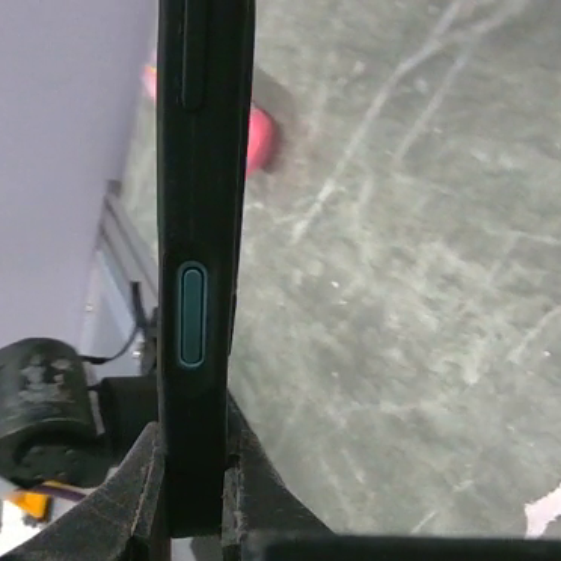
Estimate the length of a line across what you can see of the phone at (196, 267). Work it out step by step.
True span ≈ 1.2 cm
Edge pixels: (159, 266), (236, 269)
Apparent span = √((236 − 159)² + (269 − 266)²) = 77 px
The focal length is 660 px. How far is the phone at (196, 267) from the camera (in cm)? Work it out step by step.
Distance = focal length × true span ÷ apparent span = 660 × 1.2 ÷ 77 = 10.3 cm
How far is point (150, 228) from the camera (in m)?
0.566
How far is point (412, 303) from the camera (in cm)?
27.8
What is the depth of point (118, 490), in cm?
10.1
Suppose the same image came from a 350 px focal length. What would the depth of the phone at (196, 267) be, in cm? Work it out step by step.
Distance = focal length × true span ÷ apparent span = 350 × 1.2 ÷ 77 = 5.5 cm
